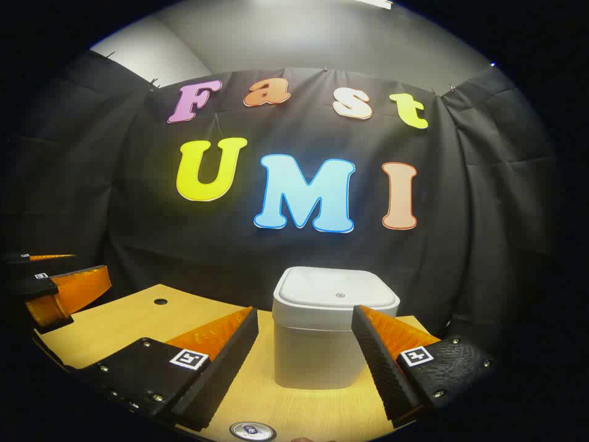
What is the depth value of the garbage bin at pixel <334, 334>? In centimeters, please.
23.5
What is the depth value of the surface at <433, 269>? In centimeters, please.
64.6
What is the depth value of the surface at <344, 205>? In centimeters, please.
66.9
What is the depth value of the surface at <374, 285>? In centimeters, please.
33.6
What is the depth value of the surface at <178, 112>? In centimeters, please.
68.2
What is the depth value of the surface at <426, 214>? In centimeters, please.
66.6
